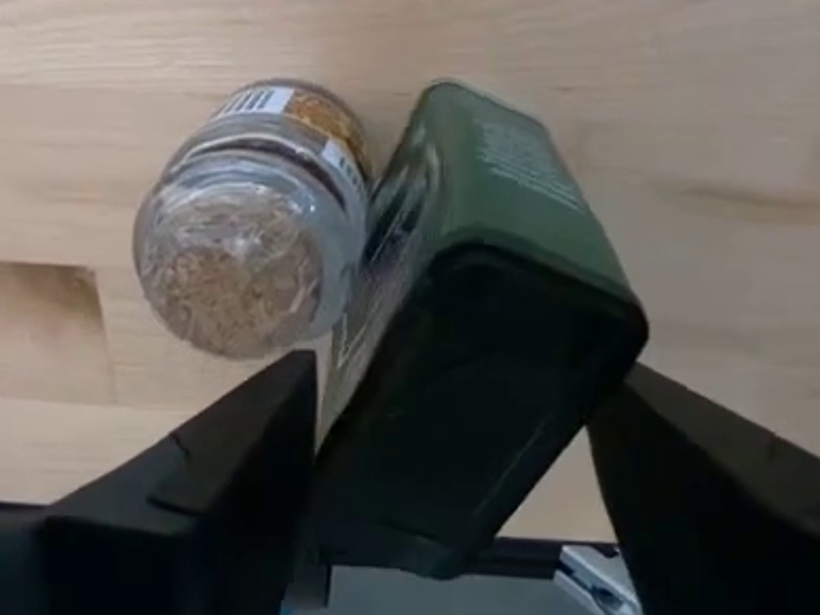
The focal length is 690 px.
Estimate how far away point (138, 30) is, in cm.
14.9
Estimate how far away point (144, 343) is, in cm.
18.7
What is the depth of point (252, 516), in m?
0.071
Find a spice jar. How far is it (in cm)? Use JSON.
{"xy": [252, 254], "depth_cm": 10.9}
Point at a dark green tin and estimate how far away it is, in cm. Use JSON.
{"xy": [487, 349], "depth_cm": 8.9}
